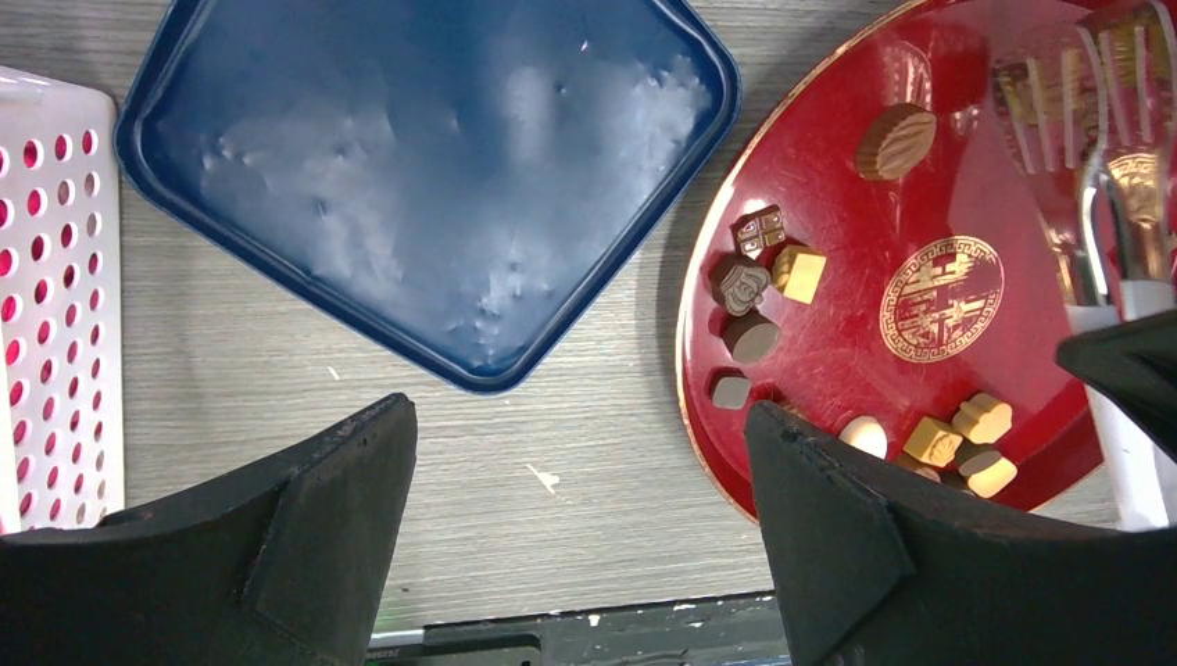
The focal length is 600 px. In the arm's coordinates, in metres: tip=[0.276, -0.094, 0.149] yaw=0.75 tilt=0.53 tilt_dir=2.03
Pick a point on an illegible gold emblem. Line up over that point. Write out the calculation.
Illegible gold emblem: at (941, 297)
Where the gripper would land: (531, 269)
Offset right in the image ≈ 0.214 m
Offset up in the image ≈ -0.021 m
Image right, in the arm's axes = (cos(yaw), sin(yaw)) = (cos(0.75), sin(0.75)) = (0.732, 0.682)
Image up, in the arm's axes = (-sin(yaw), cos(yaw)) = (-0.682, 0.732)
Move = offset right × image right + offset up × image up = 0.214 × (0.732, 0.682) + (-0.021) × (-0.682, 0.732) = (0.171, 0.131) m
New position = tip + move = (0.276, -0.094) + (0.171, 0.131) = (0.447, 0.037) m
Distance to move = √(0.171² + 0.131²) = 0.215 m
Lined up before moving (within 0.02 m)? 0.215 ≥ 0.02, so no
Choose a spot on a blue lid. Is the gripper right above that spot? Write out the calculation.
Blue lid: at (435, 153)
Where the gripper would land: (531, 269)
Offset right in the image ≈ -0.039 m
Offset up in the image ≈ 0.052 m
Image right, in the arm's axes = (cos(yaw), sin(yaw)) = (cos(0.75), sin(0.75)) = (0.732, 0.682)
Image up, in the arm's axes = (-sin(yaw), cos(yaw)) = (-0.682, 0.732)
Move = offset right × image right + offset up × image up = -0.039 × (0.732, 0.682) + 0.052 × (-0.682, 0.732) = (-0.064, 0.011) m
New position = tip + move = (0.276, -0.094) + (-0.064, 0.011) = (0.212, -0.083) m
Distance to move = √((-0.064)² + 0.011²) = 0.065 m
Lined up (within 0.02 m)? 0.065 ≥ 0.02, so no
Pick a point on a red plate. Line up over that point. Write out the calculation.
Red plate: at (888, 228)
Where the gripper would land: (531, 269)
Offset right in the image ≈ 0.175 m
Offset up in the image ≈ 0.016 m
Image right, in the arm's axes = (cos(yaw), sin(yaw)) = (cos(0.75), sin(0.75)) = (0.732, 0.682)
Image up, in the arm's axes = (-sin(yaw), cos(yaw)) = (-0.682, 0.732)
Move = offset right × image right + offset up × image up = 0.175 × (0.732, 0.682) + 0.016 × (-0.682, 0.732) = (0.117, 0.131) m
New position = tip + move = (0.276, -0.094) + (0.117, 0.131) = (0.393, 0.037) m
Distance to move = √(0.117² + 0.131²) = 0.176 m
Lined up before moving (within 0.02 m)? 0.176 ≥ 0.02, so no
